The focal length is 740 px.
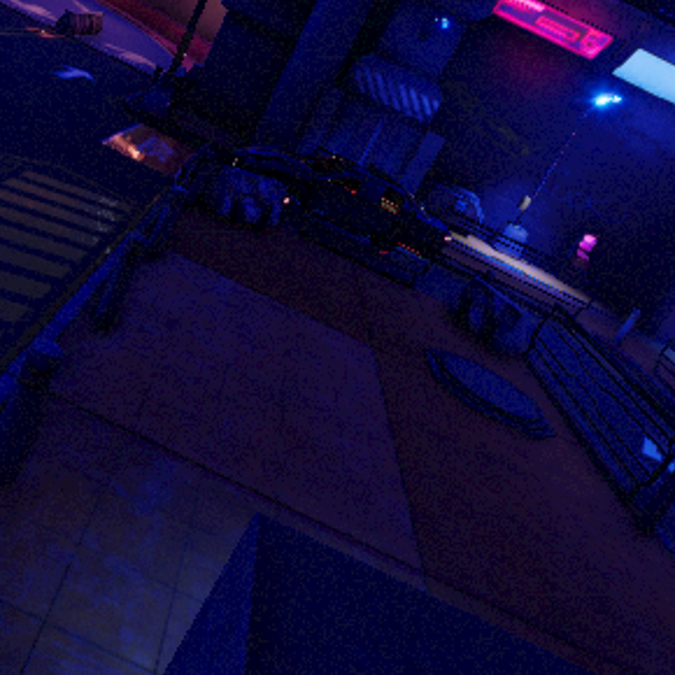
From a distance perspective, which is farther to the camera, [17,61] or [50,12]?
[50,12]

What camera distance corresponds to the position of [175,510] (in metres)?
5.76

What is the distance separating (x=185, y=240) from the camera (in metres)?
11.5

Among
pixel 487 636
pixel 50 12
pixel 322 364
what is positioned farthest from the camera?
pixel 50 12

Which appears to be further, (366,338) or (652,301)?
(652,301)

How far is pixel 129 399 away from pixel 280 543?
18.6 ft

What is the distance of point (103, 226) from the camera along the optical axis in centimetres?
1078

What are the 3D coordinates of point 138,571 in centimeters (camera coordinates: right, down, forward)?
(-136, 154, 502)

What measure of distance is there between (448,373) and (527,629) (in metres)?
5.23

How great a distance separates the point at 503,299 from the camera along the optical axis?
49.1 feet

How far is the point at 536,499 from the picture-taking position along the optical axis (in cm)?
963

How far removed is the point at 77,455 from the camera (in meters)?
5.67

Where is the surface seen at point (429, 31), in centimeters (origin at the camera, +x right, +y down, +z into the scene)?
(258, -907, 2177)

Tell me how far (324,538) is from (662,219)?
25462 millimetres

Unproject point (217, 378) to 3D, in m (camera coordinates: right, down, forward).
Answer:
(-1.34, 0.41, 8.02)

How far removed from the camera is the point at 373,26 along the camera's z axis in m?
24.4

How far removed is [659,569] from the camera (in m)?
9.70

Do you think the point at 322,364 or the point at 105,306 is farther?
the point at 322,364

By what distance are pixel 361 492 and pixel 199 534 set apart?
88.1 inches

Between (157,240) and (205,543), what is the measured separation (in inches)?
214

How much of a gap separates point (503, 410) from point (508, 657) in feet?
33.7

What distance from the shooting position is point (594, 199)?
28.1 metres

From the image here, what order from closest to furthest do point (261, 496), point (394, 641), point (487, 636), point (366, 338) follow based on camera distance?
point (394, 641) < point (487, 636) < point (261, 496) < point (366, 338)
